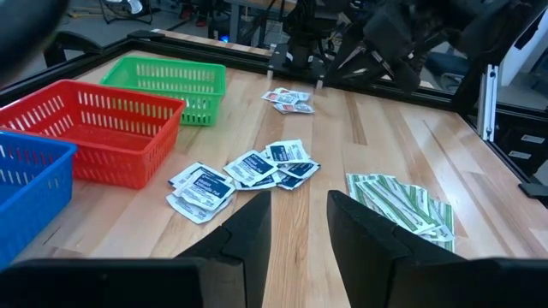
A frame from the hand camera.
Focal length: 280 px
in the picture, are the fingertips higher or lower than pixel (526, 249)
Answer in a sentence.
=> The fingertips are higher in the picture.
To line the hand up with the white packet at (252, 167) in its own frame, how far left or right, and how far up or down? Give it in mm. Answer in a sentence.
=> The alignment correction needed for the white packet at (252, 167) in the gripper's frame is 39 millimetres to the left and 70 millimetres down.
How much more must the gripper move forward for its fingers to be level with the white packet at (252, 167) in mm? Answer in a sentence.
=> Counting only the direction the gripper points, the white packet at (252, 167) is ahead of the jaw tips by 211 millimetres.
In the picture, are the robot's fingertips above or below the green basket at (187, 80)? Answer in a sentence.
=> In the picture, the robot's fingertips are below the green basket at (187, 80).
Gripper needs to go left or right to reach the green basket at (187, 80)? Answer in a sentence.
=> In this image, the green basket sits on the gripper's left.
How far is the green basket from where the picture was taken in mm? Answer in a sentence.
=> Measured from the camera, the green basket is 450 millimetres away.
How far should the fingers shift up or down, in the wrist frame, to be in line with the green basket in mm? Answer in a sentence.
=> The vertical component of the green basket's offset from the gripper axis, in the wrist image, is 18 millimetres up.
